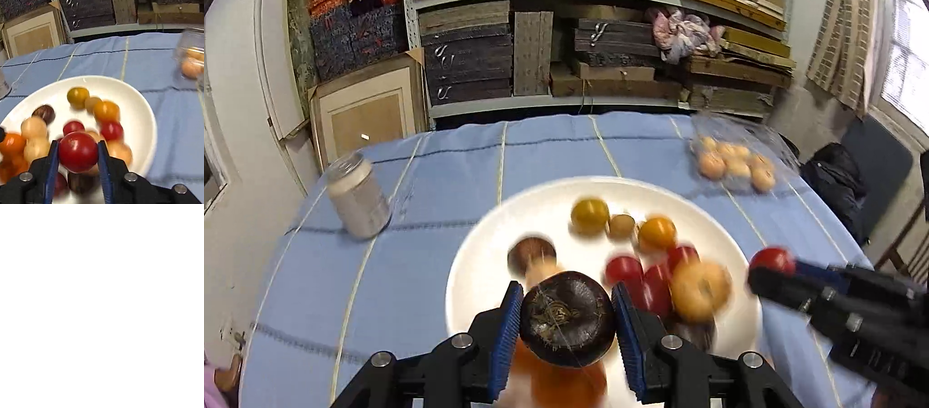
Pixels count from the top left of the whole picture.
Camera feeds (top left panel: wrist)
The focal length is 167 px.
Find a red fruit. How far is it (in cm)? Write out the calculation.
Position in the image: (78, 152)
Edge pixels: (78, 131), (78, 173)
Size in pixels = 173 − 131 = 42 px
True size ≈ 3.0 cm
Depth = focal length × true size ÷ size in pixels = 167 × 3.0 ÷ 42 = 11.9 cm
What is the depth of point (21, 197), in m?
0.062
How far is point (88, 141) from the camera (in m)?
0.115
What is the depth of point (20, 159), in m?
0.208
